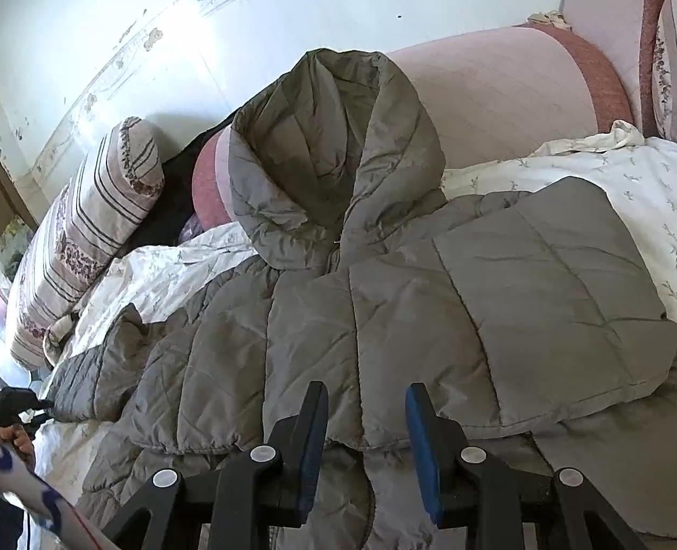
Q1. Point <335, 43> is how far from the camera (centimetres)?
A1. About 61.1 cm from the camera.

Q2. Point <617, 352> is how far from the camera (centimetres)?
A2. About 12.1 cm from the camera.

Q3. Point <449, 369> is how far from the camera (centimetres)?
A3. About 15.5 cm from the camera.

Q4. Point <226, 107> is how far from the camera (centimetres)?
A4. About 72.2 cm from the camera.

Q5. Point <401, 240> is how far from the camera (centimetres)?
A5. About 30.9 cm from the camera.

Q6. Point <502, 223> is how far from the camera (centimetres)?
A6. About 23.1 cm from the camera.

